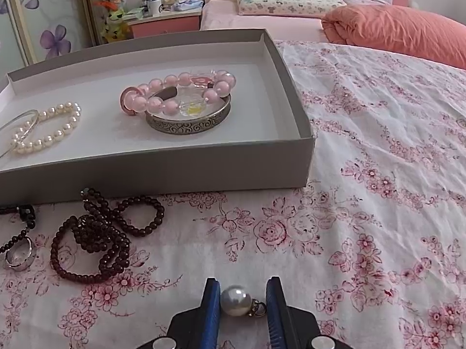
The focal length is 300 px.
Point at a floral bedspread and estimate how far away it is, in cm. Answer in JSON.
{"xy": [442, 233], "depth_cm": 14.8}
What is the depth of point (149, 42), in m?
0.28
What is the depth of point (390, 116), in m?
0.23
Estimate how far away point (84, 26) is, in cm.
164.3
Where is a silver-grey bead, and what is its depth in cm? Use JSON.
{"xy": [234, 299], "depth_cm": 11.8}
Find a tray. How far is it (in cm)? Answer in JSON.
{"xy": [264, 144], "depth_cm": 14.2}
